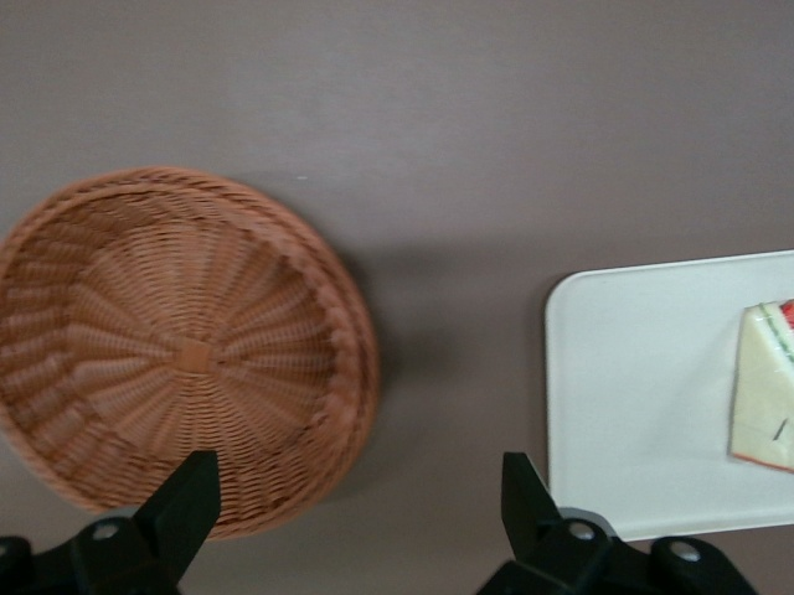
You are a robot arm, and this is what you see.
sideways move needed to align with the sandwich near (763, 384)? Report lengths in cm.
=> 31.8cm right
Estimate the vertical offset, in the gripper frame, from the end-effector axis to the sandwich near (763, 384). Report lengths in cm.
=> 5.4cm down
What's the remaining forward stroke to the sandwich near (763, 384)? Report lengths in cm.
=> 22.9cm
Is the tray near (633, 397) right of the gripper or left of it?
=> Right
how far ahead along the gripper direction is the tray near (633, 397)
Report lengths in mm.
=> 252mm
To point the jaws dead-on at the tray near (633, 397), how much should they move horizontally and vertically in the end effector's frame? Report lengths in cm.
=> 22.0cm right, 7.3cm down
